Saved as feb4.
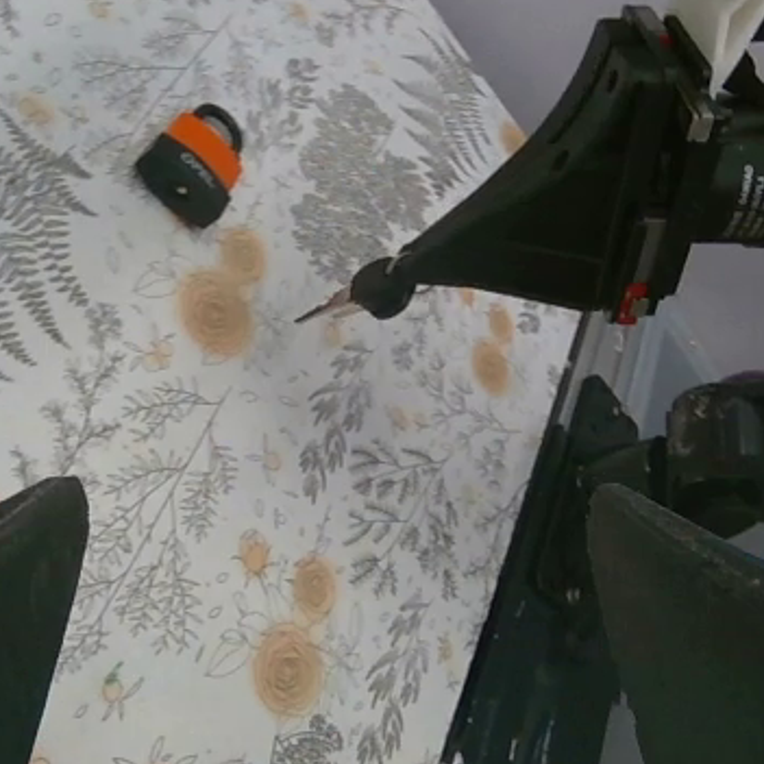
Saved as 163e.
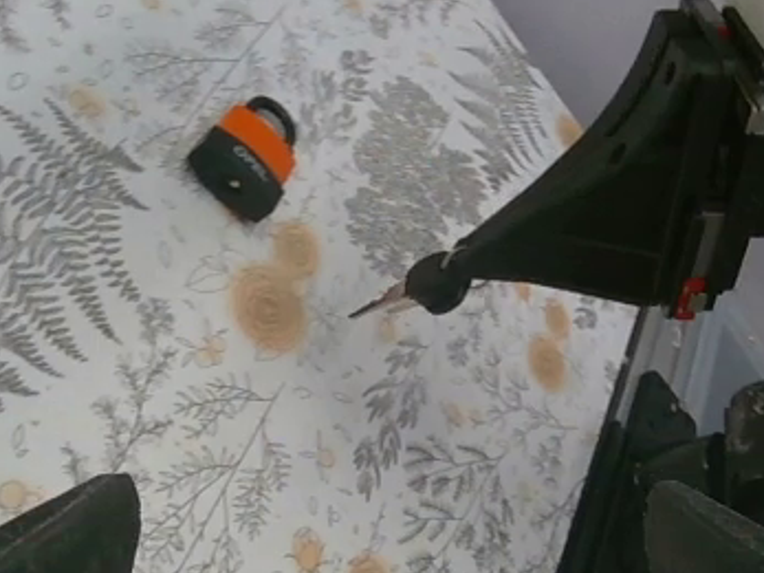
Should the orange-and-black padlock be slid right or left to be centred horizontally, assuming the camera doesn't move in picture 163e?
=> right
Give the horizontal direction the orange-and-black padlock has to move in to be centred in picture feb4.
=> right
